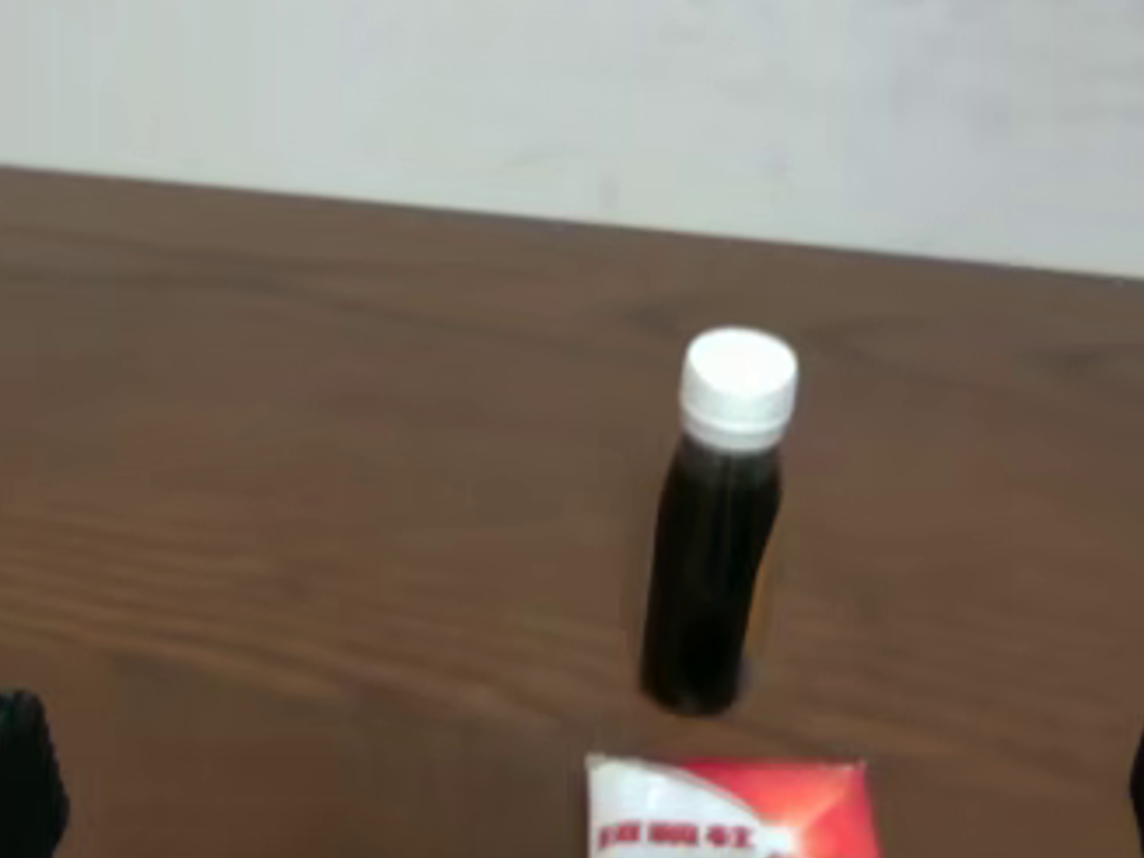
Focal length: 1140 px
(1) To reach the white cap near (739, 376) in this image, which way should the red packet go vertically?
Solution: up
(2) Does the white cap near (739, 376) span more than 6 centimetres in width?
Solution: nope
